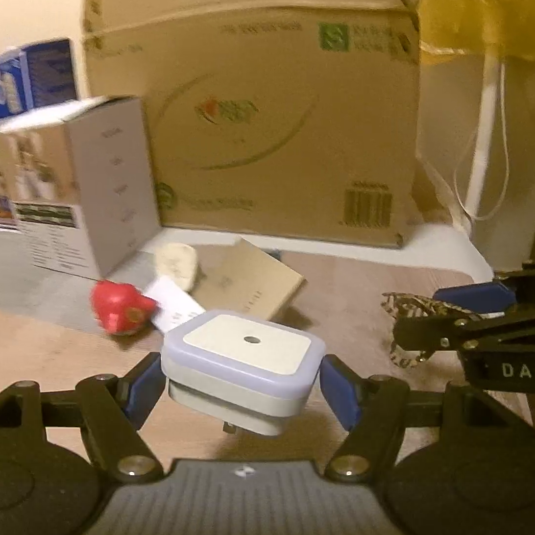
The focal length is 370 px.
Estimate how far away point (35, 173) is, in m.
0.329
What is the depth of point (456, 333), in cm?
15.2
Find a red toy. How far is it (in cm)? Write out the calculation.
Pixel: (121, 309)
Edge pixels: (103, 328), (133, 286)
Apparent size = √((133 − 103)² + (328 − 286)²) = 52 px
Actual size ≈ 4.3 cm
Distance from the camera = focal length × actual size / apparent size = 370 × 4.3 / 52 = 30.6 cm
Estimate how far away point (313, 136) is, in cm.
36.4
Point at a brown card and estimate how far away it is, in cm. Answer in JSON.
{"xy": [249, 282], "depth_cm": 30.1}
